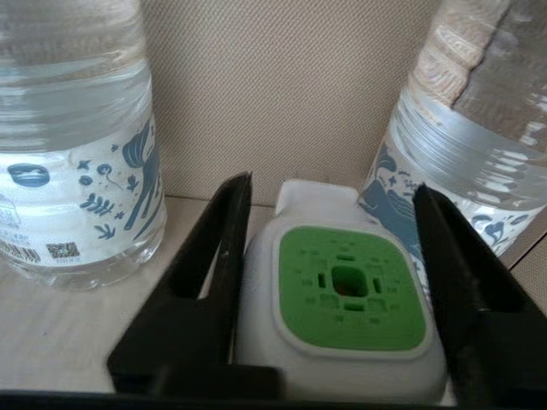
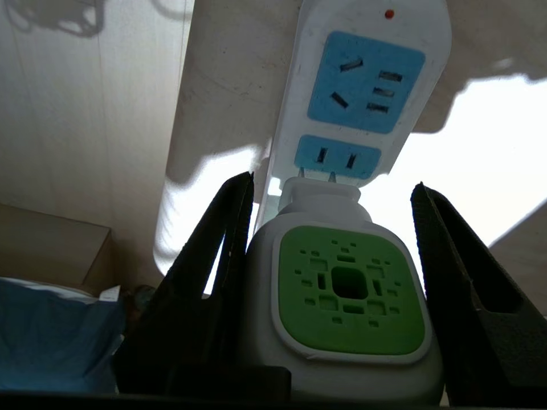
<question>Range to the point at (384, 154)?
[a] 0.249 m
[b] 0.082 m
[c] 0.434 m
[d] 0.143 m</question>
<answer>d</answer>
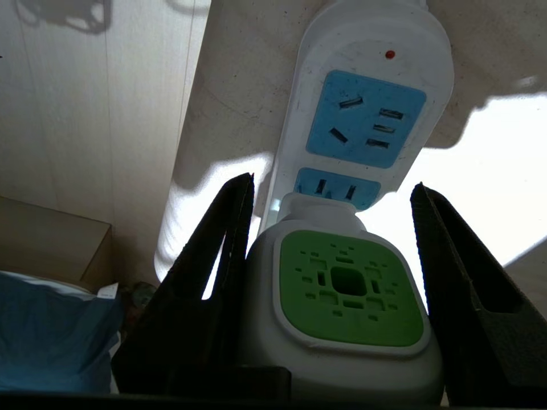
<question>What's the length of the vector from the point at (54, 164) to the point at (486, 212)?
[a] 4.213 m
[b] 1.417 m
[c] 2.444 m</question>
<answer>b</answer>
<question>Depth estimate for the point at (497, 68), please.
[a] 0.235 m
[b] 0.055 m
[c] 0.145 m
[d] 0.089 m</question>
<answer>c</answer>
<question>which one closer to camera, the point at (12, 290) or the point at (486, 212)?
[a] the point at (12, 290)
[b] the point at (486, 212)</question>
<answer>b</answer>
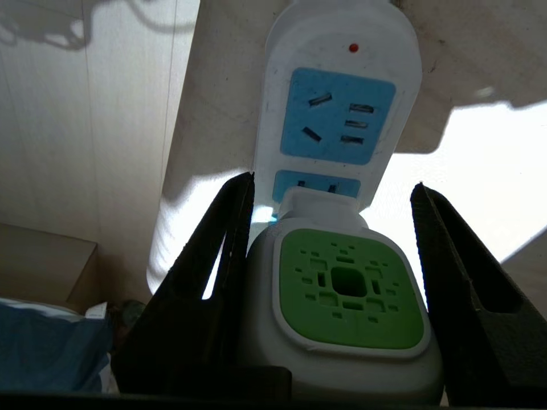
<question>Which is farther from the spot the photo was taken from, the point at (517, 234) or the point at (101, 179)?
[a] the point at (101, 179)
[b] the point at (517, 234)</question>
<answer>a</answer>
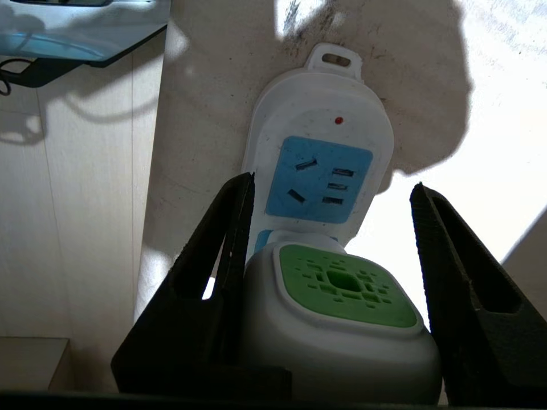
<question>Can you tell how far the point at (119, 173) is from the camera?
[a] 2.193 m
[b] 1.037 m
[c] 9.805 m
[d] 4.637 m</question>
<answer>b</answer>
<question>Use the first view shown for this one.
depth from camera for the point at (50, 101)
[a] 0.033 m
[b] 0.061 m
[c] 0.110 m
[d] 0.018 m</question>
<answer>c</answer>
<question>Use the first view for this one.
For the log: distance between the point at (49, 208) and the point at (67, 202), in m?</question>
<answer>0.006 m.</answer>
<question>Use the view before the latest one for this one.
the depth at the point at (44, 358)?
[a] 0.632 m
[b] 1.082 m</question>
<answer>b</answer>
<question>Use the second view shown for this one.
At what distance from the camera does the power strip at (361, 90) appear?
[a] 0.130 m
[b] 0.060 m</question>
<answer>a</answer>
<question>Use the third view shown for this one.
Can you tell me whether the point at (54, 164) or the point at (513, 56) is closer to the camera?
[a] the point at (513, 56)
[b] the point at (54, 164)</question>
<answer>a</answer>
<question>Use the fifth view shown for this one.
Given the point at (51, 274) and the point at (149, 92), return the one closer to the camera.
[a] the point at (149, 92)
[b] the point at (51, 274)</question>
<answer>a</answer>
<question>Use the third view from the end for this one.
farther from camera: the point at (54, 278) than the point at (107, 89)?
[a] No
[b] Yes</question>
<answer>b</answer>
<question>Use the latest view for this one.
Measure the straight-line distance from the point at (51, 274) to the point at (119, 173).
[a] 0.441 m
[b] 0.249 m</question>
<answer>a</answer>
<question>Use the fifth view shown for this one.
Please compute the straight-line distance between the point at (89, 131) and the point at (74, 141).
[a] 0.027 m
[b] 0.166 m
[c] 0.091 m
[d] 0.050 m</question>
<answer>d</answer>
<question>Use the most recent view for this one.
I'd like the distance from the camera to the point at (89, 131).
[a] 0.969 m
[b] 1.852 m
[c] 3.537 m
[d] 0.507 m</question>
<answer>a</answer>
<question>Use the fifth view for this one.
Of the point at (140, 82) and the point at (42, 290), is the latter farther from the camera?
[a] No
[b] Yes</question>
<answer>b</answer>
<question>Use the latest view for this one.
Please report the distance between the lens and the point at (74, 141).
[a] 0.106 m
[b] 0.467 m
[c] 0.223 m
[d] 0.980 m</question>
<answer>d</answer>
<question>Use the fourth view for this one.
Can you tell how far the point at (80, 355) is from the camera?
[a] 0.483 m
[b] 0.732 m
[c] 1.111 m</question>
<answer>c</answer>
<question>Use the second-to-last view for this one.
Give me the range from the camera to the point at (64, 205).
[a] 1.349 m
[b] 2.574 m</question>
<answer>a</answer>
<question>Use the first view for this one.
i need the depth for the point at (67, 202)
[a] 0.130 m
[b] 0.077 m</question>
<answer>a</answer>
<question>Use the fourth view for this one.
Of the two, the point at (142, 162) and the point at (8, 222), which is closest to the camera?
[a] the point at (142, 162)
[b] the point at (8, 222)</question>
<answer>a</answer>
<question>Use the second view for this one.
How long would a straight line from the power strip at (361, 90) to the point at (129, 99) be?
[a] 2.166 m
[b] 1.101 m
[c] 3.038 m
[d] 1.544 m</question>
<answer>b</answer>
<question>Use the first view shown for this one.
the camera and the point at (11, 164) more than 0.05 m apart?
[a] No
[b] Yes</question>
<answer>b</answer>
